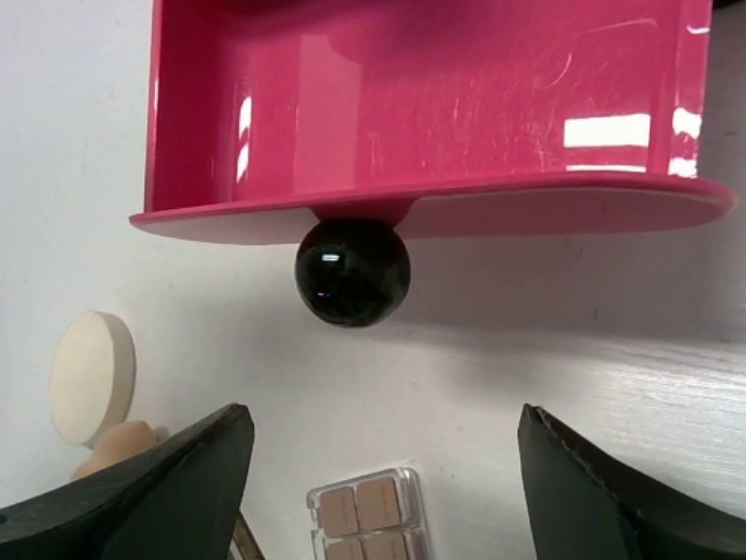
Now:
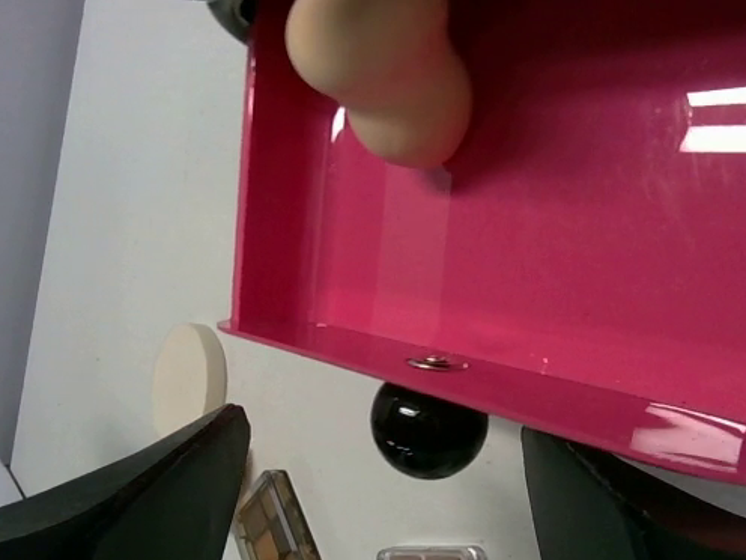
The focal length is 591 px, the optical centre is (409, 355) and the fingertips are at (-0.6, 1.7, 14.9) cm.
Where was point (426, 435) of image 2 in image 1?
[350, 281]
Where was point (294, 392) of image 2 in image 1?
[210, 361]
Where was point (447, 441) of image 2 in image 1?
[369, 287]
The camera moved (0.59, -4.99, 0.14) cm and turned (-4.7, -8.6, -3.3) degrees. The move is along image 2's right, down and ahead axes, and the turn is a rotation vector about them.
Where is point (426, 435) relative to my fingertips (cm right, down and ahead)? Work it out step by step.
Same point in image 1: (350, 281)
Lens distortion: small
With the camera's turn undone = (350, 281) rotated by (4.7, 8.6, 3.3) degrees = (445, 231)
Shift in y = 231 − 435 = -204 px
Pixels from centre = 231 − 355 = -124 px
Depth = (focal length × move down − pixels from centre × move ahead) / shift = (591 × (-4.99) − (-124) × 0.14) / (-204) = (-2949.09 − (-17.36)) / (-204) = -2931.73 / (-204) = 14.4 cm
Right of the camera = (x − centre x) × depth / focal length = (426 − 409) × 14.4 / 591 = 0.4 cm
Down from the camera = (y − centre y) × depth / focal length = (435 − 355) × 14.4 / 591 = 1.9 cm
From the fingertips = (right, down, depth) − fingertips = (0.4, 1.9, 14.4) − (-0.6, 1.7, 14.9) = (1.0, 0.2, -0.5) cm
Between the fingers? yes
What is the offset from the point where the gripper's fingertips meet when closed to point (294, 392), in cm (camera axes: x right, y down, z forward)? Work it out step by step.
Same point in image 1: (210, 361)
Lens distortion: small
With the camera's turn undone = (210, 361) rotated by (4.7, 8.6, 3.3) degrees = (306, 304)
Shift in y = 304 − 392 = -88 px
Pixels from centre = 304 − 355 = -51 px
Depth = (focal length × move down − pixels from centre × move ahead) / shift = (591 × (-4.99) − (-51) × 0.14) / (-88) = (-2949.09 − (-7.14)) / (-88) = -2941.95 / (-88) = 33.4 cm
Right of the camera = (x − centre x) × depth / focal length = (294 − 409) × 33.4 / 591 = -6.5 cm
Down from the camera = (y − centre y) × depth / focal length = (392 − 355) × 33.4 / 591 = 2.1 cm
From the fingertips = (right, down, depth) − fingertips = (-6.5, 2.1, 33.4) − (-0.6, 1.7, 14.9) = (-5.9, 0.4, 18.5) cm
Between the fingers? no
